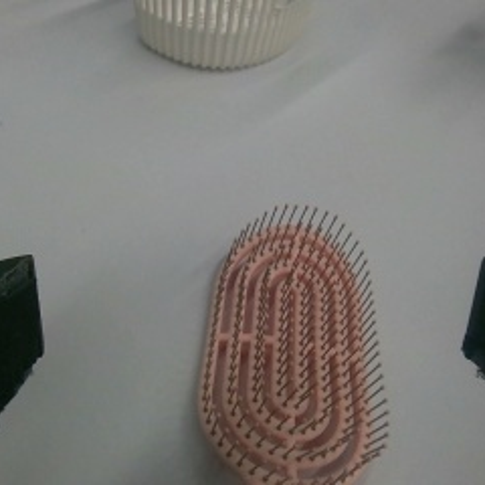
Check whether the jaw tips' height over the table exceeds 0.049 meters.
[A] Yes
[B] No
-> [A]
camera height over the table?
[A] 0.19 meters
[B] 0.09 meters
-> [A]
